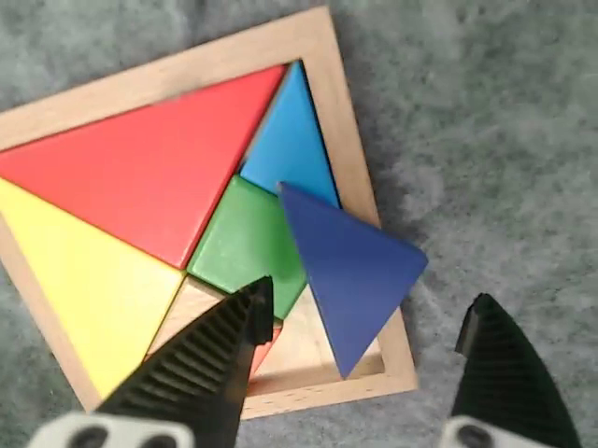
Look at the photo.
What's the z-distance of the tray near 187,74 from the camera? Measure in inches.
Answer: 4.5
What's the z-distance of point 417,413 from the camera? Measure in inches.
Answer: 6.4
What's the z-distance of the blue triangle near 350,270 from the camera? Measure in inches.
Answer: 4.9
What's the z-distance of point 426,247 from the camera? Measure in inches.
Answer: 5.4
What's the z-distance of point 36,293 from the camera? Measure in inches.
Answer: 5.7
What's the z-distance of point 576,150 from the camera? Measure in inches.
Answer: 4.8
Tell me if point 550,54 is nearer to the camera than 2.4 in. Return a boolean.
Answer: false
